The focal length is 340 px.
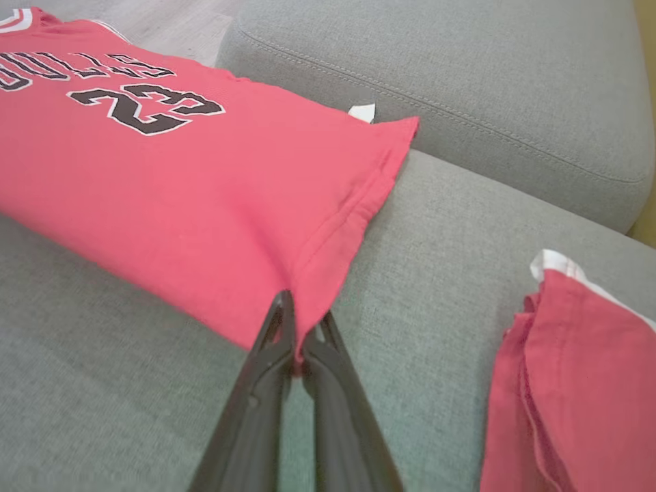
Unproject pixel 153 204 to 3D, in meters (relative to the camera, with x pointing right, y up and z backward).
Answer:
(-0.085, 0.020, -0.157)

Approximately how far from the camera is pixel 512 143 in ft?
1.249

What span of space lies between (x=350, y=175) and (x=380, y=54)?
25.9 centimetres

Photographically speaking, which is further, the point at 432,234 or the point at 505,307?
the point at 432,234

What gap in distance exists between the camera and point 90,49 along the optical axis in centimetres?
27.1

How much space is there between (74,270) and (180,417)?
0.322ft

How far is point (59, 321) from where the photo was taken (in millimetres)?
151

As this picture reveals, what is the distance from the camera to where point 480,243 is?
9.30 inches

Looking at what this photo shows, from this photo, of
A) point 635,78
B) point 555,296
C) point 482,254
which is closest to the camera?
point 555,296

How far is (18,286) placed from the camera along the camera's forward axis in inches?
6.14

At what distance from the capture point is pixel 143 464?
127 mm

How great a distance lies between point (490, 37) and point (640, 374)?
1.314 ft

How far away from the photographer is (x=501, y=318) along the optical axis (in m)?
0.203

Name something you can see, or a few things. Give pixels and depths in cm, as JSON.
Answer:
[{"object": "folded red garment", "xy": [609, 397], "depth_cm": 15.1}]

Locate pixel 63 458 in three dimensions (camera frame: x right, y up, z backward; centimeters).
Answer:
(-11.2, -9.0, -12.3)

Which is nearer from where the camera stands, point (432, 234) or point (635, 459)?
point (635, 459)

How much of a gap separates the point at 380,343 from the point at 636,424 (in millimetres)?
114

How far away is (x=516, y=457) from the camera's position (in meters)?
0.139
